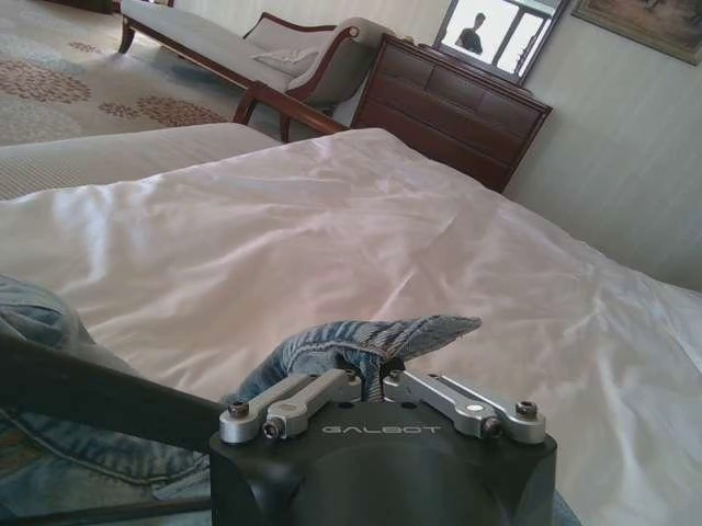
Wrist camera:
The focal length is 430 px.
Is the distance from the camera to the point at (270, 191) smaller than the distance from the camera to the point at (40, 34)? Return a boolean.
true
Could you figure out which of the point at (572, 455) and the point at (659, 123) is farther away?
Ranking the point at (572, 455) and the point at (659, 123) by depth, the farther comes out as the point at (659, 123).
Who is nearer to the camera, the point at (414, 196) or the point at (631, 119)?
Between the point at (414, 196) and the point at (631, 119), the one that comes first in depth is the point at (414, 196).
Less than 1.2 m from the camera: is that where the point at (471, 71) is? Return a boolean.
false
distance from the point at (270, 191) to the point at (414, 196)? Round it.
Going straight from the point at (270, 191) to the point at (414, 196) covers 0.4 m.
